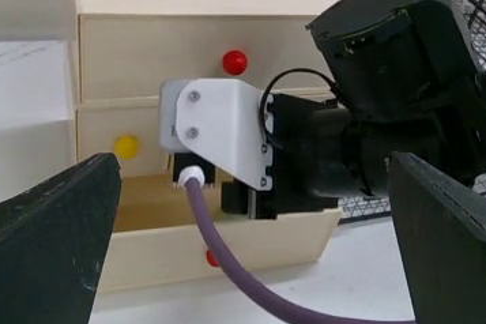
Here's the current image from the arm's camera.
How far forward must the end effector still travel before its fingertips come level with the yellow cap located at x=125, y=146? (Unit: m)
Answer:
0.159 m
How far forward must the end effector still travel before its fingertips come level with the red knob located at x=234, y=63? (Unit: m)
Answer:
0.195 m
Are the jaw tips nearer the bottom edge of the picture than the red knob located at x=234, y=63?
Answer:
yes
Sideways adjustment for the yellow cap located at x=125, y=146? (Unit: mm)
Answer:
108 mm left
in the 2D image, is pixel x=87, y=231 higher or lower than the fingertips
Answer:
lower
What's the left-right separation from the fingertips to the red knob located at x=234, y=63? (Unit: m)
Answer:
0.020 m left
